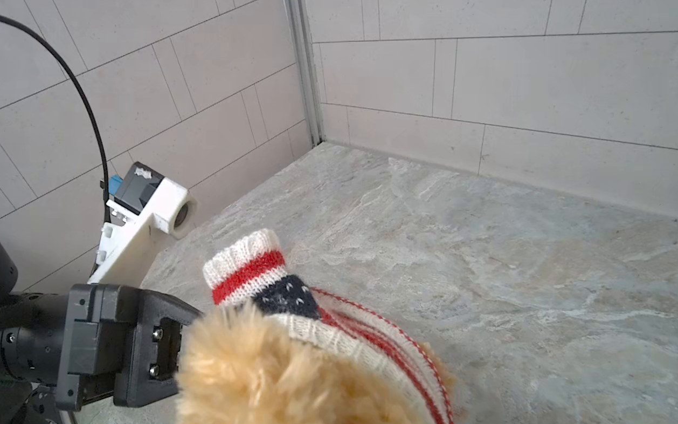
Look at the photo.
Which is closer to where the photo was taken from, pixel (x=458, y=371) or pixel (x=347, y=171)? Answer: Pixel (x=458, y=371), I think.
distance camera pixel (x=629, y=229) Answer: About 55.2 cm.
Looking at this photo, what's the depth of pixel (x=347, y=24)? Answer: 79.1 cm, roughly.
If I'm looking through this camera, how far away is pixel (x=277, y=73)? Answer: Maybe 85.7 cm.
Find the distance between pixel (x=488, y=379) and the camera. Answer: About 39.7 cm from the camera.
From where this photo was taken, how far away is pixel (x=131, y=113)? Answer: It's about 64.5 cm away.
